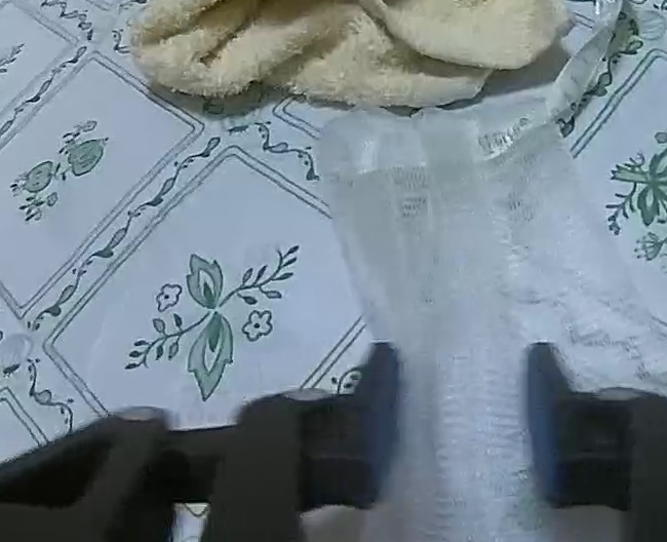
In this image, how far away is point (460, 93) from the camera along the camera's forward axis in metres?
0.210

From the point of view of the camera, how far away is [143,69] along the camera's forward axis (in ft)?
0.778

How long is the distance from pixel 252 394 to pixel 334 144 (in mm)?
76

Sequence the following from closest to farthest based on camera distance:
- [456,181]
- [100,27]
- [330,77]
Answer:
[456,181]
[330,77]
[100,27]

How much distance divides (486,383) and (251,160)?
0.324 feet

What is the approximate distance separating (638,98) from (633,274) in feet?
0.191

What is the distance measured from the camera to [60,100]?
0.262m

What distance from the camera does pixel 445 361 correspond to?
16.9 cm

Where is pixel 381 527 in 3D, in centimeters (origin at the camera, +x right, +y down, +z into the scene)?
(0.8, 5.3, 15.4)

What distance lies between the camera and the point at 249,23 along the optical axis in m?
0.231

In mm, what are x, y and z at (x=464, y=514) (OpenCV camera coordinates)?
(25, 50, 150)

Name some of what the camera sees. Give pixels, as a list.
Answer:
- clear mesh bag [486, 234]

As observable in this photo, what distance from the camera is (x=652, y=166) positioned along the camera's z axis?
0.186 m

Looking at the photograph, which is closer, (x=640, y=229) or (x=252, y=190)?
(x=640, y=229)

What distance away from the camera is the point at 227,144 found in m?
0.228

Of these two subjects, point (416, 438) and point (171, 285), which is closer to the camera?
point (416, 438)

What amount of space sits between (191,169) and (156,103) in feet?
0.118

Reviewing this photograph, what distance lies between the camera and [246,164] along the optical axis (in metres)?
0.221
